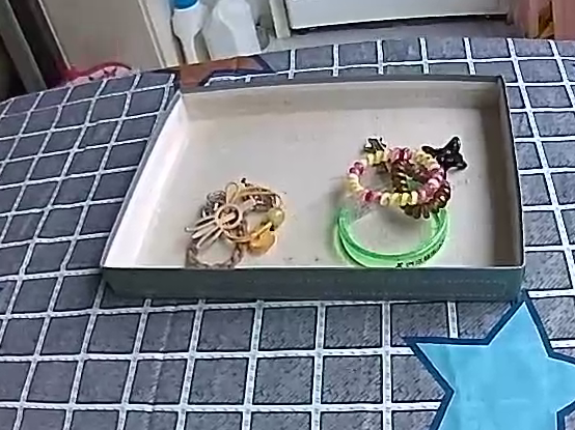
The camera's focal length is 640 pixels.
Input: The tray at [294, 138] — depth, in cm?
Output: 52.9 centimeters
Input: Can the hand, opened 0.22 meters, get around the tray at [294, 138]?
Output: no
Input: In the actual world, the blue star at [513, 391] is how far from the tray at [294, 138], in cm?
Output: 28.8 centimeters
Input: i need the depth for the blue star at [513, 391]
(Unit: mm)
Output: 376 millimeters
